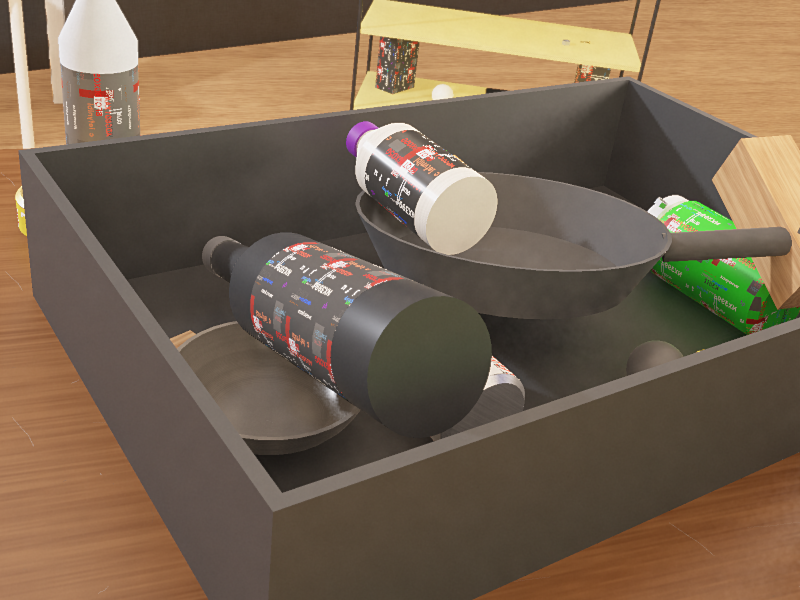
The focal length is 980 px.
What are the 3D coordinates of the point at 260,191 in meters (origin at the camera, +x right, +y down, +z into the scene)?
(-0.115, -0.090, 0.805)

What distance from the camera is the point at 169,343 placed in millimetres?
507

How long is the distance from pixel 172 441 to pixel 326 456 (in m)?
0.13

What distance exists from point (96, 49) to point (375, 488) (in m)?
0.55

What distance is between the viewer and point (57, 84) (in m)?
2.85

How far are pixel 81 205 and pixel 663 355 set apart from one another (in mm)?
438

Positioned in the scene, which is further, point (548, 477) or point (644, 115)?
point (644, 115)

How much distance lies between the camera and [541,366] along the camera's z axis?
0.73 metres

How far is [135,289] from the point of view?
76.6 centimetres

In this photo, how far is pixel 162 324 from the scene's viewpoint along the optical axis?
2.390ft

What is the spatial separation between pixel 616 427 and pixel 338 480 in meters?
0.18

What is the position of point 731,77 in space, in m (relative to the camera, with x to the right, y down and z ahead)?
(1.315, -0.883, 3.868)

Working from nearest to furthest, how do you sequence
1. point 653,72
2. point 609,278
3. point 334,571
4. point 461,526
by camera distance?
point 334,571 < point 461,526 < point 609,278 < point 653,72

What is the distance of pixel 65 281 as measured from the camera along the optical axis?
647mm

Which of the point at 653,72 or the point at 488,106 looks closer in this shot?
the point at 488,106

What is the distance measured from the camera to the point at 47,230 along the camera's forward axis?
2.167ft

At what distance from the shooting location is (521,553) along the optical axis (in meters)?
0.54

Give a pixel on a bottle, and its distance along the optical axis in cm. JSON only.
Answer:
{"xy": [423, 185], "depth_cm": 68.8}
